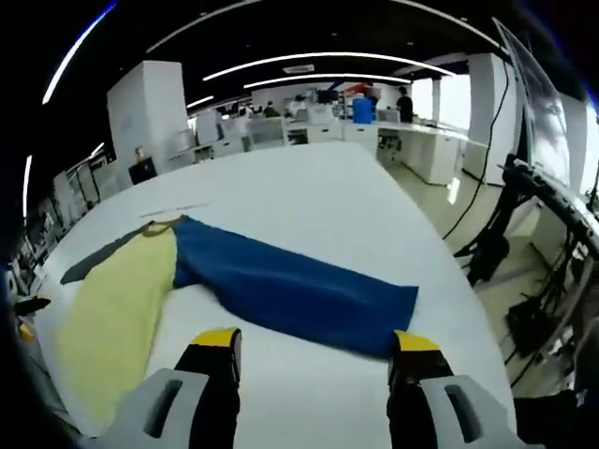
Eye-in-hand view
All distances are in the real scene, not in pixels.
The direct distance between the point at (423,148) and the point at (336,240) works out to 276.2 centimetres.
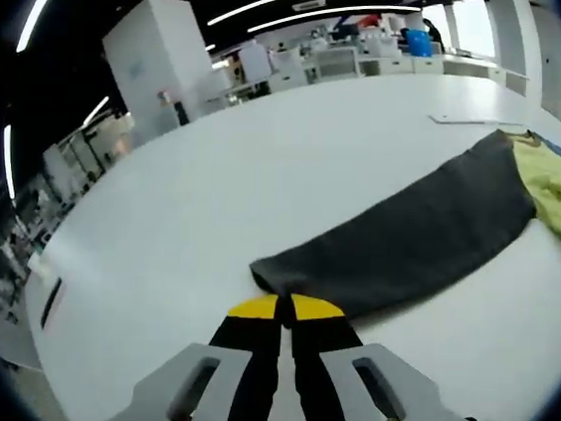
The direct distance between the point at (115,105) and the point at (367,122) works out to 344.8 centimetres.
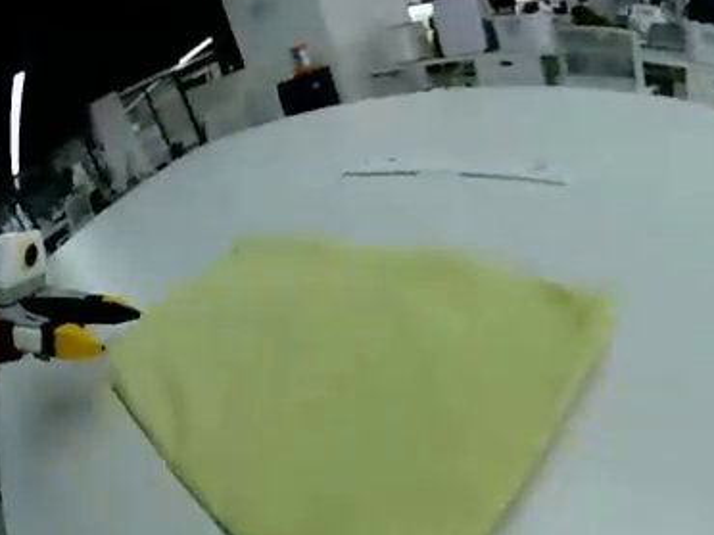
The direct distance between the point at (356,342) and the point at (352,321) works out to 2.0 centimetres.
